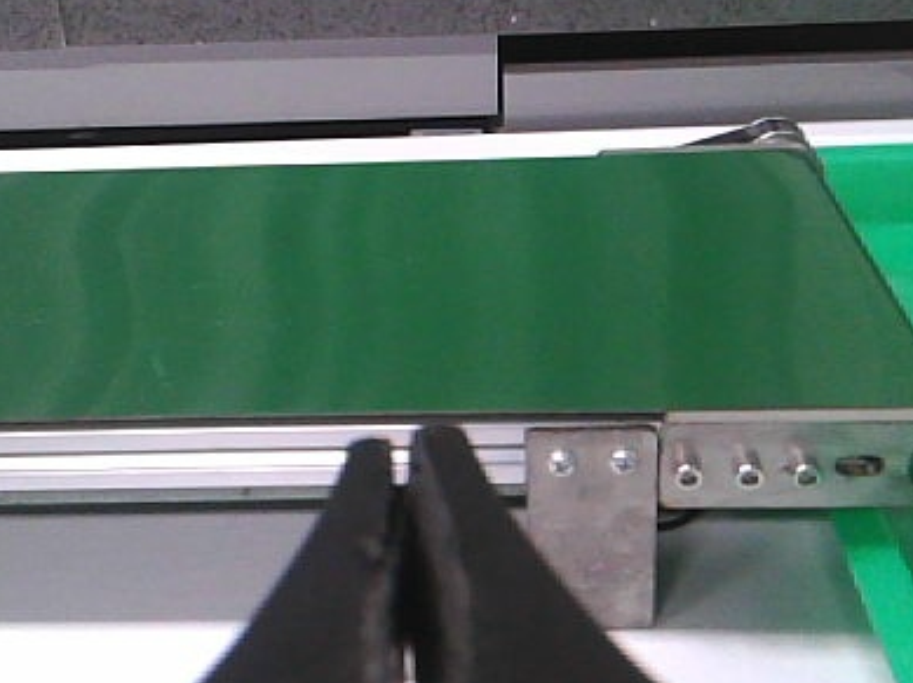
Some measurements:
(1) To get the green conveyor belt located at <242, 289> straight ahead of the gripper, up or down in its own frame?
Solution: down
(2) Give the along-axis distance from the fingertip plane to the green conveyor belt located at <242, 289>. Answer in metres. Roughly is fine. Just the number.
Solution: 0.23
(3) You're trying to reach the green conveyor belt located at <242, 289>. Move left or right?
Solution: left
